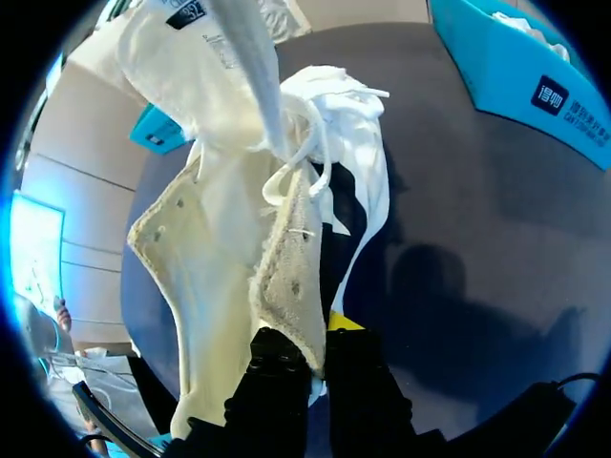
closer to camera (the surface at (158, 189) vs the surface at (458, 168))	surface at (458, 168)
the surface at (455, 192) z-depth (centimeters)	16
range to the surface at (458, 157) (centimeters)	17
direct distance the surface at (158, 189)–the surface at (457, 200) (centimeters)	63
the surface at (457, 200) distance from viewpoint (centimeters)	16
